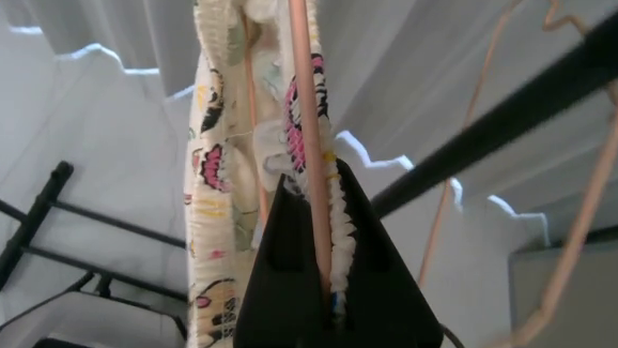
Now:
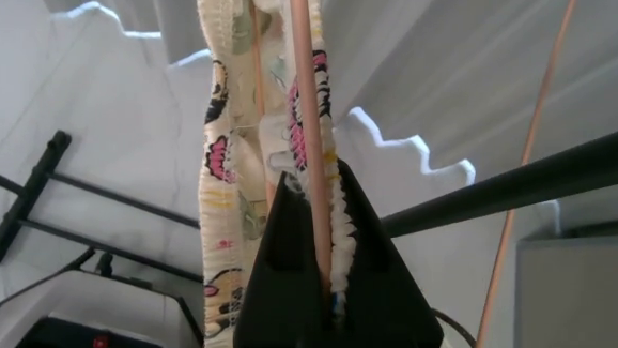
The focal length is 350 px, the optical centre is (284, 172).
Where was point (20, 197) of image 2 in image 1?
[23, 224]
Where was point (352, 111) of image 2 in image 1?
[340, 135]
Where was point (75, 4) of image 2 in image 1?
[79, 46]
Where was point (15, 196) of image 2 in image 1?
[18, 223]
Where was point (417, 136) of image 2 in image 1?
[404, 156]
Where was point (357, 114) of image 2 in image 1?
[345, 137]
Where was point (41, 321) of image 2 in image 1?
[40, 342]
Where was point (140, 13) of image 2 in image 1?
[139, 51]
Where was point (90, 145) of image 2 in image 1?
[91, 175]
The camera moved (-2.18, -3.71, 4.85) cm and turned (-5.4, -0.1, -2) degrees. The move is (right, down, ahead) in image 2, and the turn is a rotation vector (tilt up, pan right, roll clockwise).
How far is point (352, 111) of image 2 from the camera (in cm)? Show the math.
Same point in image 1: (340, 135)
Lens distortion: small
Without the rotation = (340, 135) rotated by (5.4, 0.1, 2) degrees = (343, 103)
Shift in x = 343 − 352 = -9 px, too small to triangulate
Estimated depth ≈ 126.6 cm
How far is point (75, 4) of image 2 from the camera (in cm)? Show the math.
Same point in image 1: (79, 46)
Lens distortion: small
Without the rotation = (79, 46) rotated by (5.4, 0.1, 2) degrees = (77, 0)
Shift in y = 0 − 4 = -4 px, too small to triangulate
Estimated depth ≈ 114.2 cm
